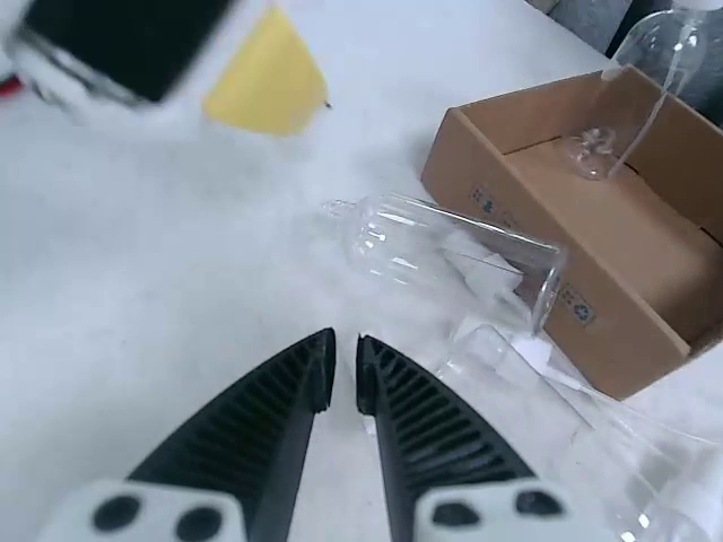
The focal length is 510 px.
Looking at this photo, what's the depth of pixel (199, 197) (cm)?
From the lens, pixel (199, 197) is about 27.3 cm away.

Say the depth of pixel (315, 313). [cm]
From where the picture was taken, pixel (315, 313) is about 24.4 cm away.

please estimate depth for pixel (678, 188)
[cm]
From where the picture was taken, pixel (678, 188) is about 32.2 cm away.

Please give distance of pixel (678, 188) from pixel (333, 314). [cm]
From pixel (678, 188) to pixel (333, 314) it is 23.7 cm.

Guess how far pixel (132, 491) is from the lens. [cm]
The distance between the lens and pixel (132, 491) is 7.4 cm.

dist pixel (541, 235) to pixel (621, 31) (cm)?
The actual distance between pixel (541, 235) and pixel (621, 31) is close to 29.4 cm.

Guess how far pixel (541, 235) is from the lens. [cm]
Along the camera's viewing axis, pixel (541, 235) is 24.0 cm out.

